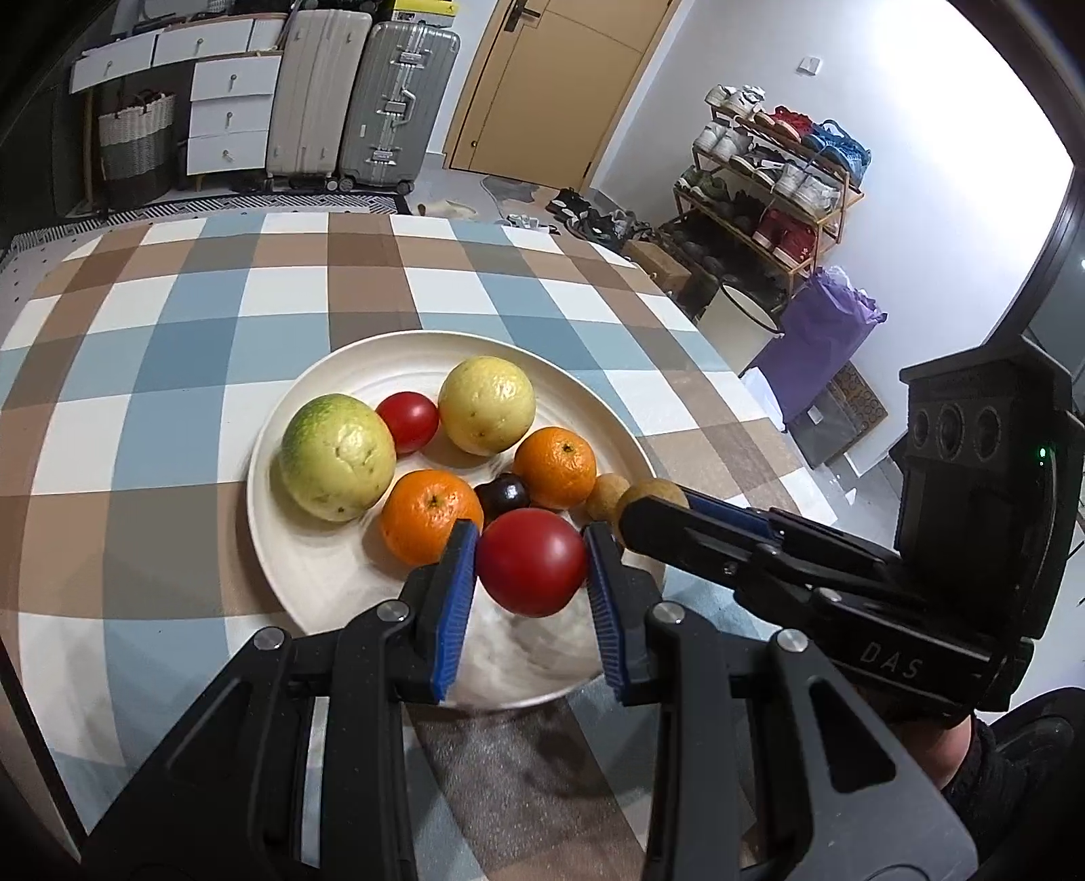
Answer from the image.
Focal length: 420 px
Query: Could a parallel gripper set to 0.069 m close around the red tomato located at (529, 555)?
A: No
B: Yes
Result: B
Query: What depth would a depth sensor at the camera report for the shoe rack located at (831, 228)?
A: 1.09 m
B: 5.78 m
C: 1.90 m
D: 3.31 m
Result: A
